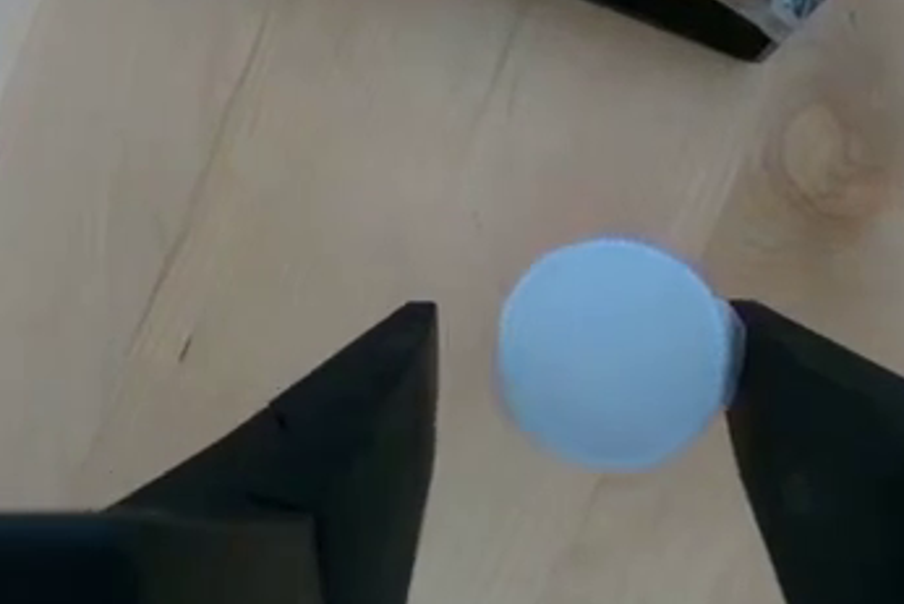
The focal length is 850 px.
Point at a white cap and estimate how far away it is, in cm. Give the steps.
Position in the image: (620, 330)
Edge pixels: (521, 279), (706, 428)
Apparent size = sqrt((706 - 521)**2 + (428 - 279)**2) = 238 px
True size ~ 2.6 cm
Depth = focal length * true size / apparent size = 850 * 2.6 / 238 = 9.3 cm
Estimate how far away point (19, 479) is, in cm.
17.2
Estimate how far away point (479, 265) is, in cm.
15.9
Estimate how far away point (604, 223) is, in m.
0.156
